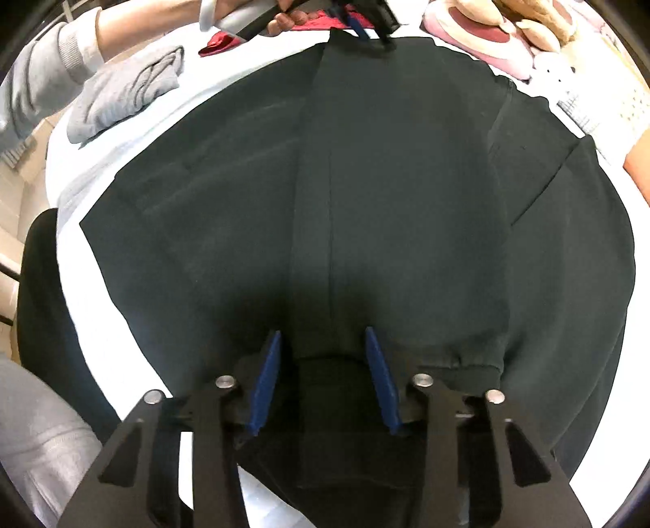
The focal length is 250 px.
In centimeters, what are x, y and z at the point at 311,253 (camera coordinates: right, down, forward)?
(-0.7, -0.8, 13.7)

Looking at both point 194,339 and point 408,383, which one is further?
point 194,339

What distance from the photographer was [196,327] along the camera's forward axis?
14.2 cm

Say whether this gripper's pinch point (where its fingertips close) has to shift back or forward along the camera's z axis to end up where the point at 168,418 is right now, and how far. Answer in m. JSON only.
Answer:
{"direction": "back", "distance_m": 0.075}

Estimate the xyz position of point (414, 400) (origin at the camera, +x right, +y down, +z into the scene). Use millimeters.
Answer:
(28, 41, 66)

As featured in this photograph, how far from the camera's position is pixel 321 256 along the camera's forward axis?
13.5cm

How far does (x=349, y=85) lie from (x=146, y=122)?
0.29 m

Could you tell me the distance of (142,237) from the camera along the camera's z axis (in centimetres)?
16.6

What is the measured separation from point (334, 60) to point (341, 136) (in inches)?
5.46

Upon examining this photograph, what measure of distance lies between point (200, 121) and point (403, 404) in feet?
0.97

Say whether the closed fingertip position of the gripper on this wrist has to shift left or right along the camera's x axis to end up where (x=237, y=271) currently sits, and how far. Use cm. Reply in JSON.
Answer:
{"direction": "left", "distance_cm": 5.7}

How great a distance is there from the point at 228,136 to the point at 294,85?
0.10 m

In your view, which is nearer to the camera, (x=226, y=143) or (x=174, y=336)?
(x=174, y=336)

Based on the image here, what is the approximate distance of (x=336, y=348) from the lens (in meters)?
0.12

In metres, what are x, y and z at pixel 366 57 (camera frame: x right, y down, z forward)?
(0.048, -0.243, 0.208)

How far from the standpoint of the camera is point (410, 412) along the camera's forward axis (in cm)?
6.2

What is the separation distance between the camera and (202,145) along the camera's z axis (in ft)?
0.64

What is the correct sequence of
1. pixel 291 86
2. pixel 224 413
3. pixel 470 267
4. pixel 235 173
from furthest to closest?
pixel 291 86 → pixel 235 173 → pixel 470 267 → pixel 224 413

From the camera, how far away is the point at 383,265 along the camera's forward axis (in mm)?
134

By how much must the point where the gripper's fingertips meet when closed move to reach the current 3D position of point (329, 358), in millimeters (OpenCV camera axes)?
(1, 8, -11)

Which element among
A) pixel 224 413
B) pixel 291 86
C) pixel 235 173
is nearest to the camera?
pixel 224 413

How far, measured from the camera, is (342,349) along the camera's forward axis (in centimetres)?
11.7

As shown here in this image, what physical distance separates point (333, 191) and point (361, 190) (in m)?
0.02

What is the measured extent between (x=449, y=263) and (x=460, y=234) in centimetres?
2.0

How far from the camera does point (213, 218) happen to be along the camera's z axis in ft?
0.54

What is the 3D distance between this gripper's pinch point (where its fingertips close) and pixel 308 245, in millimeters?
51

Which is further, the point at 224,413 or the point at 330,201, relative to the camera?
the point at 330,201
